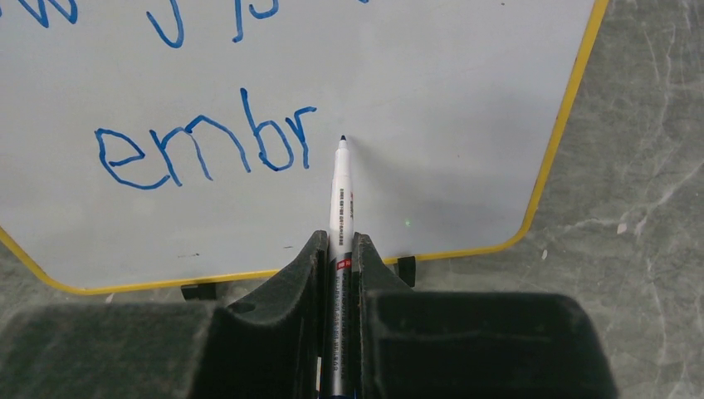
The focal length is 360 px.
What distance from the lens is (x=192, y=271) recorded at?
25.8 cm

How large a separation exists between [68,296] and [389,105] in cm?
29.1

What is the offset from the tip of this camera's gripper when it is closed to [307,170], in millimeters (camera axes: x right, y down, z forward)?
(-25, -35, 65)

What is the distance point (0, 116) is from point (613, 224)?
42.5cm

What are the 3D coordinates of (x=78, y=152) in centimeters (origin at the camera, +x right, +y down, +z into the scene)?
(-15.2, -2.4, 19.3)

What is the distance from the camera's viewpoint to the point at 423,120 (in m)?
0.20

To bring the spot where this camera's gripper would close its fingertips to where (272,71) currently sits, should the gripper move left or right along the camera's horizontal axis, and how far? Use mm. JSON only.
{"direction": "left", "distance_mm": 36}

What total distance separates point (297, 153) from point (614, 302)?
11.26 inches

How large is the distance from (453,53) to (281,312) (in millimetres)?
154

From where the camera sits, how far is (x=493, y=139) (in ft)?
0.69

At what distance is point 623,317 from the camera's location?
293 mm

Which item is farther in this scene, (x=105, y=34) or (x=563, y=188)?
(x=563, y=188)

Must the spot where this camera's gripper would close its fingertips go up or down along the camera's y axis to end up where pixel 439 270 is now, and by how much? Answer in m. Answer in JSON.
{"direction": "down", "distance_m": 0.041}

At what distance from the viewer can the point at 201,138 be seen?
19.4 centimetres

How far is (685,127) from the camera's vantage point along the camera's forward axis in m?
0.33

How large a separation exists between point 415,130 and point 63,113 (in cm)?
18.2

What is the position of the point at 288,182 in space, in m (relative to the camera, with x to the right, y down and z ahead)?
(-0.042, -0.009, 0.218)

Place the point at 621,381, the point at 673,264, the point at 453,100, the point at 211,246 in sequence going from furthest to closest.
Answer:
the point at 673,264 → the point at 621,381 → the point at 211,246 → the point at 453,100

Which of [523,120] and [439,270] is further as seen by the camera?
[439,270]

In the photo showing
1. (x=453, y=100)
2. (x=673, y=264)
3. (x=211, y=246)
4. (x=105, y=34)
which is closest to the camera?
(x=105, y=34)

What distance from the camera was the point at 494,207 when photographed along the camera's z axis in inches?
9.70

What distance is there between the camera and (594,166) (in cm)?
32.2

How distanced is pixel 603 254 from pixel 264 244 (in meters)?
0.28

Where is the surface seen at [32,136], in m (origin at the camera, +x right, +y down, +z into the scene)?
(-0.169, -0.032, 0.185)

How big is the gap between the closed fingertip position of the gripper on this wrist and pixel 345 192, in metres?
0.02

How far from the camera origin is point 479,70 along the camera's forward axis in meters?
0.18
